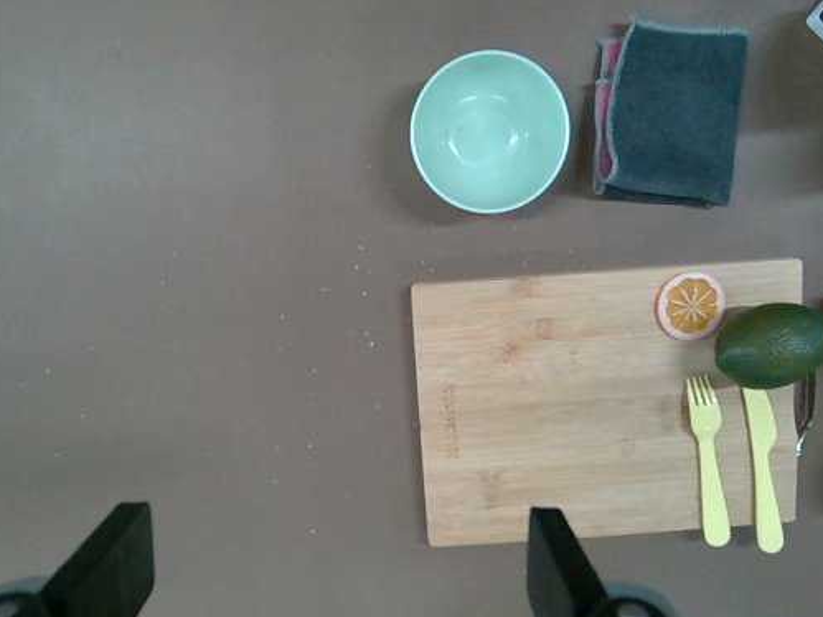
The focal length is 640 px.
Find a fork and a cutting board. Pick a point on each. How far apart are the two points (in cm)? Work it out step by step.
Fork: at (705, 411), depth ≈ 53.6 cm
Cutting board: at (551, 376), depth ≈ 54.3 cm
Gap in the image plane ≈ 13.2 cm
Depth gap = 54.3 - 53.6 = 0.7 cm
Straight-line distance = √(gap in the image plane² + depth gap²) = √(13.2² + 0.7²) = 13.2 cm
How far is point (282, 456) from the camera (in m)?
0.569
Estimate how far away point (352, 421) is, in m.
0.563
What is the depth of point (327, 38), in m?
0.516
